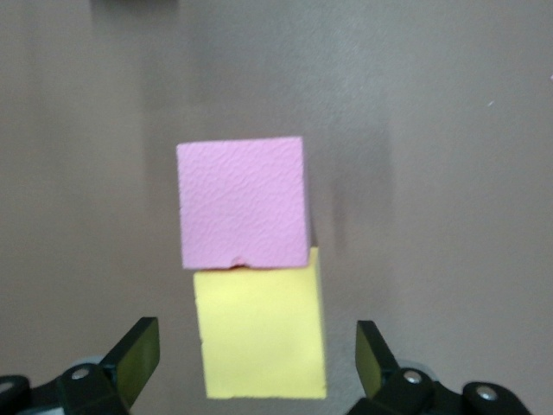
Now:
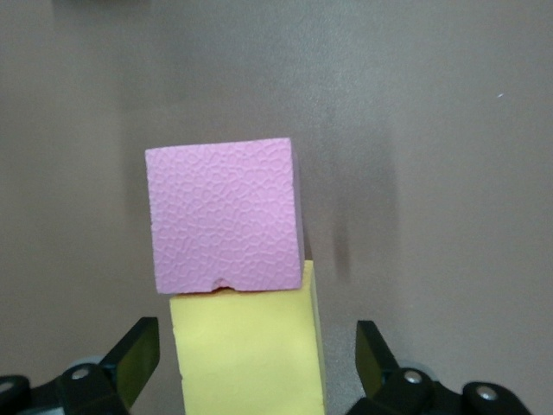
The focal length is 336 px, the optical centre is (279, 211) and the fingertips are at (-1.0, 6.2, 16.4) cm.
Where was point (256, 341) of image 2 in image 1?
[267, 312]
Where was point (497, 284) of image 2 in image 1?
[486, 275]
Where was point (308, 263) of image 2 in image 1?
[314, 249]
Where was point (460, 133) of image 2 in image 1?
[454, 137]
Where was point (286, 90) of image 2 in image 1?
[298, 94]
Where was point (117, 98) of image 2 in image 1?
[145, 99]
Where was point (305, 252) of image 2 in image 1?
[311, 238]
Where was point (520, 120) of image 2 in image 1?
[508, 126]
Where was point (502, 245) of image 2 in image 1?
[490, 239]
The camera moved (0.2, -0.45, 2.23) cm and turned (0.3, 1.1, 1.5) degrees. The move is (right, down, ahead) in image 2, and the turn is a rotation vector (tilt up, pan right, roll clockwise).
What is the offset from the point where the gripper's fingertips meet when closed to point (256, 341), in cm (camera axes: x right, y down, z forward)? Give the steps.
Same point in image 1: (267, 312)
Lens distortion: small
Without the rotation = (267, 312) rotated by (-0.3, -1.1, -1.5) degrees = (263, 314)
Parallax in y = 314 - 341 = -27 px
Pixels from centre = 314 - 211 = 103 px
Depth = (focal length * move down - pixels from centre * move ahead) / parallax = (336 * (-0.45) - 103 * 2.23) / (-27) = (-151.2 - 229.69) / (-27) = -380.89 / (-27) = 14.1 cm
Right of the camera = (x - centre x) * depth / focal length = (256 - 279) * 14.1 / 336 = -1.0 cm
Down from the camera = (y - centre y) * depth / focal length = (341 - 211) * 14.1 / 336 = 5.5 cm
Offset = (right, down, depth) - fingertips = (-1.0, 5.5, 14.1) - (-1.0, 6.2, 16.4) = (0.0, -0.7, -2.3) cm
Between the fingers? yes
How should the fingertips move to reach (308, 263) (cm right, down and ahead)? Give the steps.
Same point in image 1: (314, 249)
Lens distortion: small
Without the rotation = (314, 249) rotated by (-0.3, -1.1, -1.5) degrees = (309, 250)
Parallax in y = 250 - 263 = -13 px
Pixels from centre = 250 - 211 = 39 px
Depth = (focal length * move down - pixels from centre * move ahead) / parallax = (336 * (-0.45) - 39 * 2.23) / (-13) = (-151.2 - 86.97) / (-13) = -238.17 / (-13) = 18.3 cm
Right of the camera = (x - centre x) * depth / focal length = (308 - 279) * 18.3 / 336 = 1.6 cm
Down from the camera = (y - centre y) * depth / focal length = (263 - 211) * 18.3 / 336 = 2.8 cm
Offset = (right, down, depth) - fingertips = (1.6, 2.8, 18.3) - (-1.0, 6.2, 16.4) = (2.6, -3.4, 1.9) cm
Between the fingers? no
